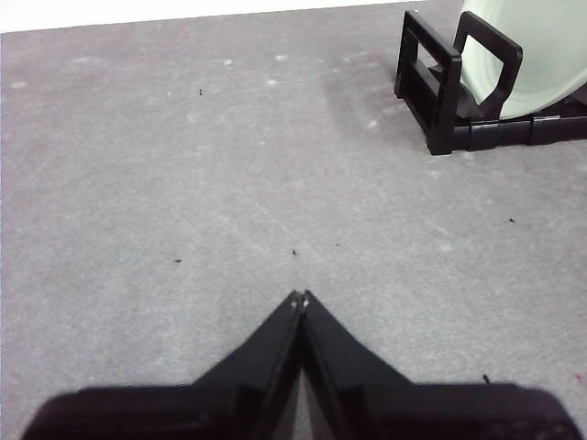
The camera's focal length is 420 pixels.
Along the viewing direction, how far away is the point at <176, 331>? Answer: 0.218 metres
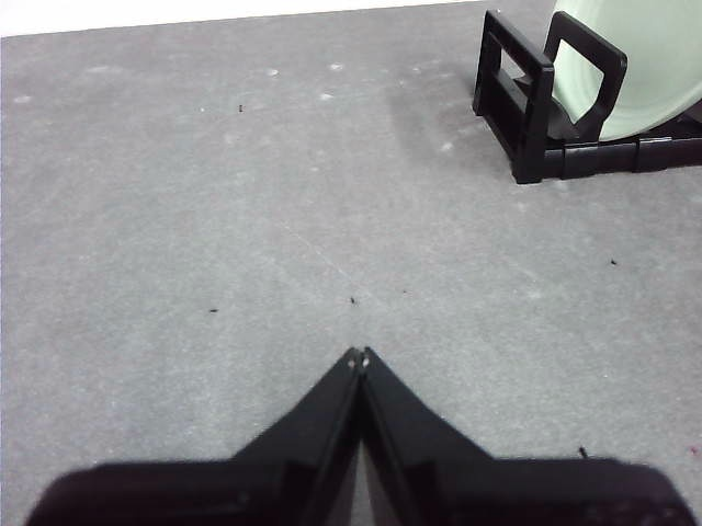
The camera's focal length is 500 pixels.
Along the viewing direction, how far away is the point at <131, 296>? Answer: 0.265 metres
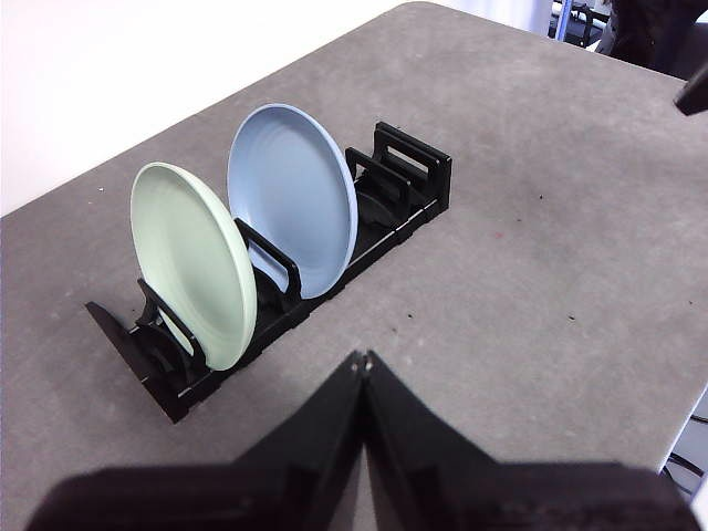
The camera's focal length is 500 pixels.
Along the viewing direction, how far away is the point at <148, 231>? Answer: 0.505 metres
